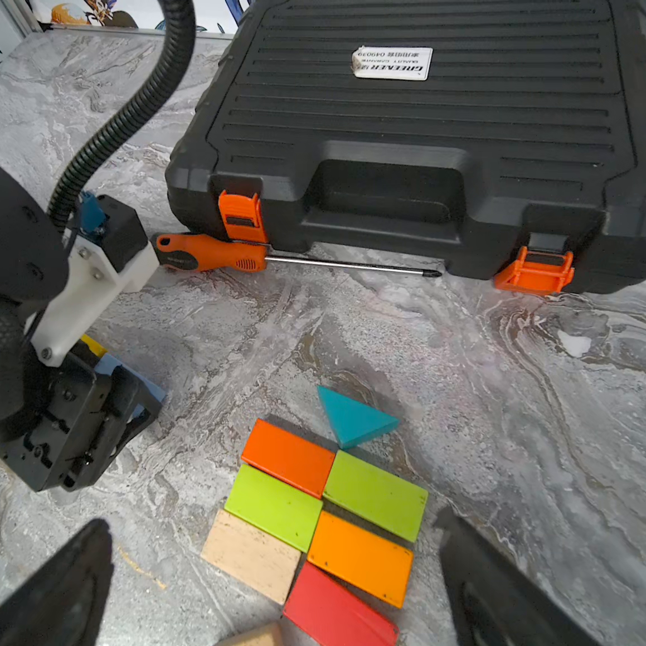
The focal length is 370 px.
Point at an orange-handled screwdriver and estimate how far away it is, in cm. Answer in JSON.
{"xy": [185, 252], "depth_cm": 33.1}
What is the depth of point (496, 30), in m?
0.323
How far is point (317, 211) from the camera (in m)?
0.299
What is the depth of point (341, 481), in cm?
24.5
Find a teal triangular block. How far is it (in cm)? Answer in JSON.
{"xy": [359, 423], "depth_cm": 24.6}
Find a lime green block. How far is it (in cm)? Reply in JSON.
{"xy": [267, 503], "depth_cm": 24.7}
